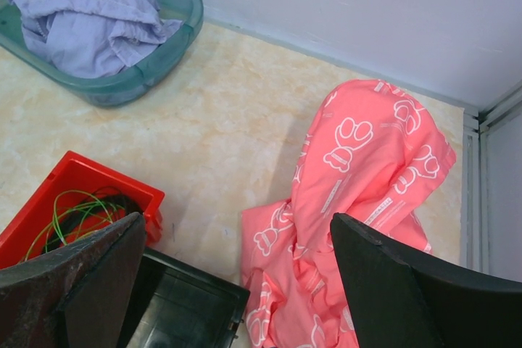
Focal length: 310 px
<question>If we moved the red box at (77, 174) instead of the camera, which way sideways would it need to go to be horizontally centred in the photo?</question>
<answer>right</answer>
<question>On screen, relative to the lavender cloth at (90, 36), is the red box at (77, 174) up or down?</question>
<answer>down</answer>
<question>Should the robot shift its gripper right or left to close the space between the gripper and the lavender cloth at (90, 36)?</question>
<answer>left</answer>
